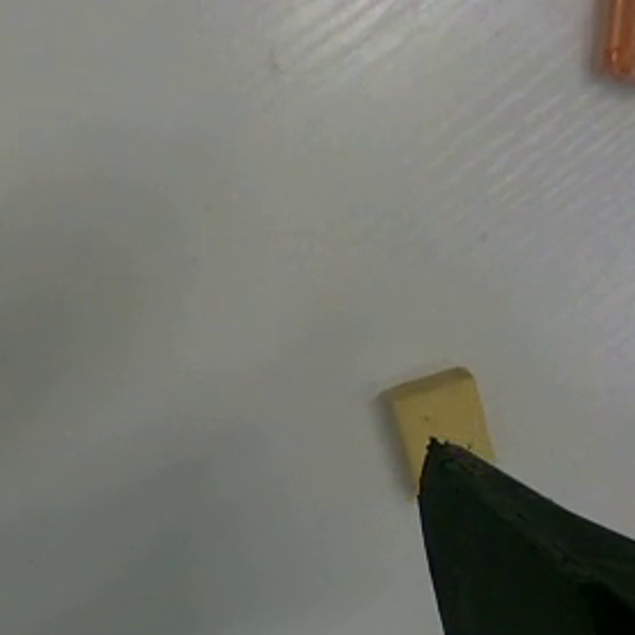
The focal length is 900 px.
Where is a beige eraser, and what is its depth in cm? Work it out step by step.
Pixel: (438, 406)
Opposite edges: (401, 437), (485, 415)
Size in the image = sqrt((485 - 401)**2 + (437 - 415)**2) = 87 px
True size ~ 2.3 cm
Depth = focal length * true size / size in the image = 900 * 2.3 / 87 = 23.8 cm
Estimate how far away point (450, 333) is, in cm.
23.9
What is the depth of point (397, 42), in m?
0.221
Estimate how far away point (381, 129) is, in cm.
22.6
